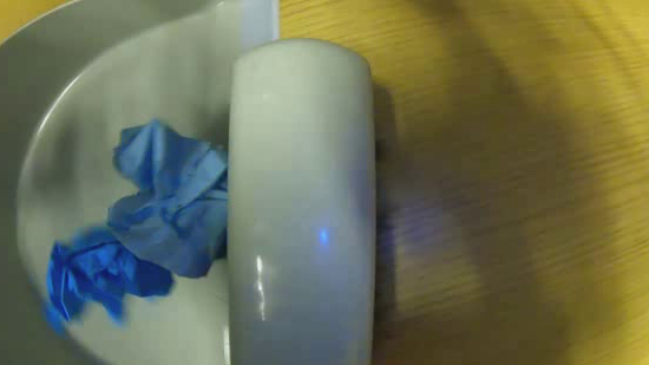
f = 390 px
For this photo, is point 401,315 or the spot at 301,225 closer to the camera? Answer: The spot at 301,225.
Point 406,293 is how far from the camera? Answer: 13.3 cm.
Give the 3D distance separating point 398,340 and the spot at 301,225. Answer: 7.5 cm.
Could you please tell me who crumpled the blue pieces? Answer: I'm sorry, but the photo doesn't show who crumpled them.
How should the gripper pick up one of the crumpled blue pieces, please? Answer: Please close gently around a raised fold and lift slowly, as it looks light and could tear or slip.
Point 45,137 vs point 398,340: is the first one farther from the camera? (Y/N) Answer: Y.
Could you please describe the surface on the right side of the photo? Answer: It is a yellowish-brown surface with a visible wood grain, partly in shadow.
